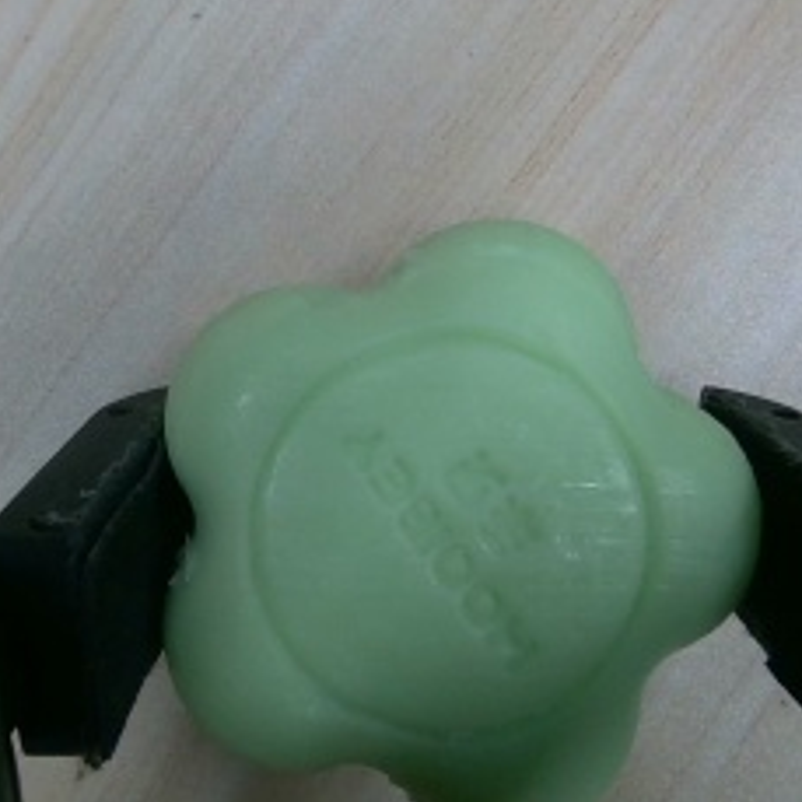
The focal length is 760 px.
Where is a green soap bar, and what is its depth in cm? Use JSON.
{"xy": [474, 506], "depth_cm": 7.0}
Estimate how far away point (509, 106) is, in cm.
11.1
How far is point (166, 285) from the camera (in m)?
0.111
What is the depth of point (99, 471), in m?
0.073
